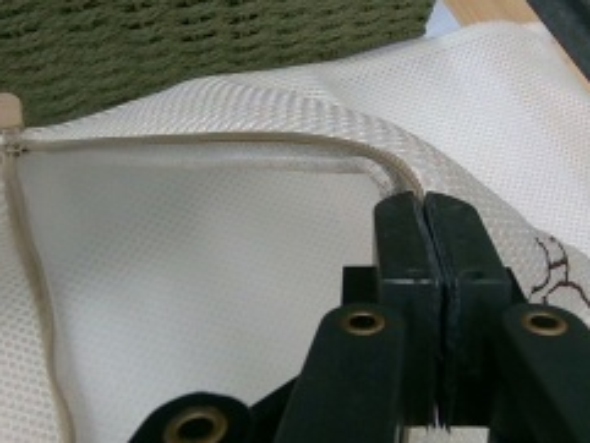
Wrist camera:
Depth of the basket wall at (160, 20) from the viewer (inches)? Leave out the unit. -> 10.3
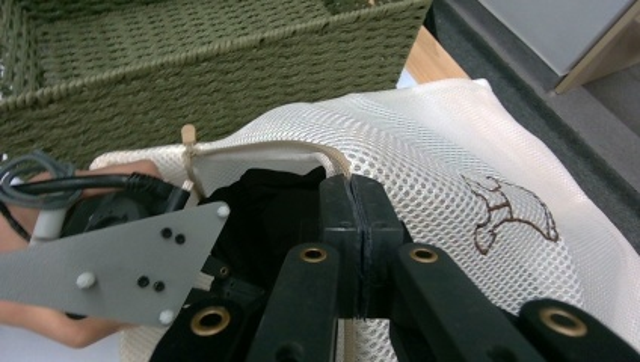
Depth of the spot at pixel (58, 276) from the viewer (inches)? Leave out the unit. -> 4.5
